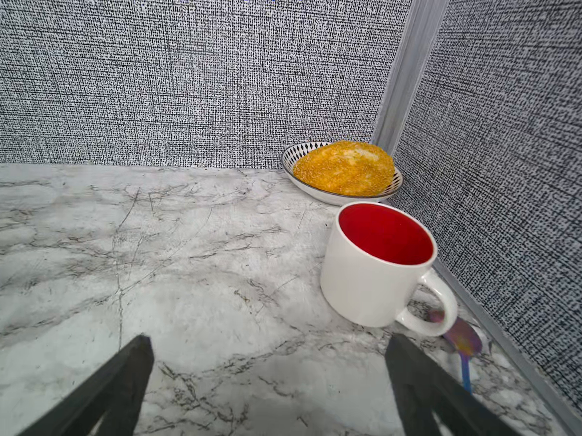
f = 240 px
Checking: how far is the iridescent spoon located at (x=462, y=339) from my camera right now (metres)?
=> 0.243 metres.
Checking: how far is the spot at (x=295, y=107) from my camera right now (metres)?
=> 0.431 metres.
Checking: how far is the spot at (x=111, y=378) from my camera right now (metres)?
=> 0.069 metres.
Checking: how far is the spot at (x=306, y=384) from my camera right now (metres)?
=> 0.190 metres.
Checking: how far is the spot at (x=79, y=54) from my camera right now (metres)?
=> 0.343 metres.
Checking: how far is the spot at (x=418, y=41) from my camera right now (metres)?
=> 0.411 metres.
